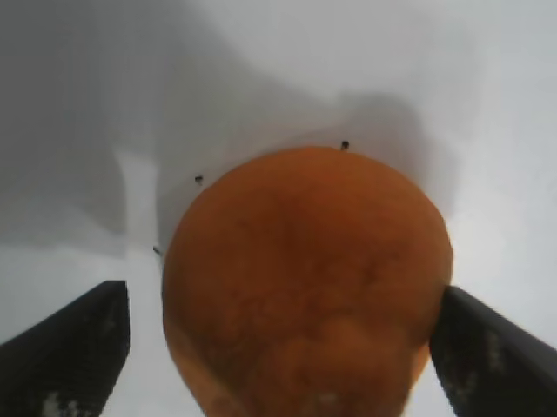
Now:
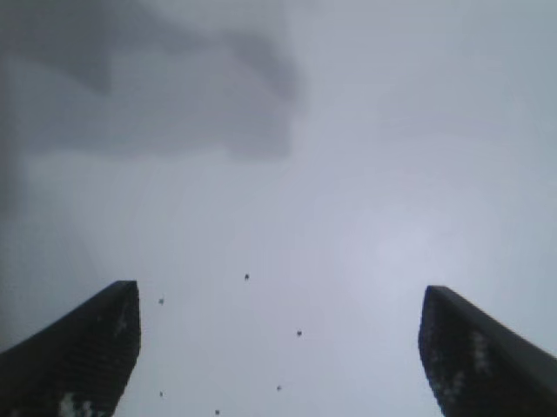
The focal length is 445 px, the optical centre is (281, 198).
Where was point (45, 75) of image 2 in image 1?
out of view
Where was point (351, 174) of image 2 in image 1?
out of view
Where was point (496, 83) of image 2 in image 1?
out of view
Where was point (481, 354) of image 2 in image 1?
on the gripper
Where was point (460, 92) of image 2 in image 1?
out of view
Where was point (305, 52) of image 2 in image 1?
out of view
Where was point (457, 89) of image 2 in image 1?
out of view
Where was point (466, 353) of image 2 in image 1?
on the gripper
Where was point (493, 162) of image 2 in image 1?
out of view
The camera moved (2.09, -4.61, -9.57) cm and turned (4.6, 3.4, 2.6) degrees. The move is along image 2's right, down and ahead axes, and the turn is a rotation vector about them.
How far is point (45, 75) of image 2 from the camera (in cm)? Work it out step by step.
Same point in image 1: out of view, so can't triangulate
Depth ~ 22.3 cm
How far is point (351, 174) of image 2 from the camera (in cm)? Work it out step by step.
Same point in image 1: out of view, so can't triangulate
Depth ~ 23.1 cm
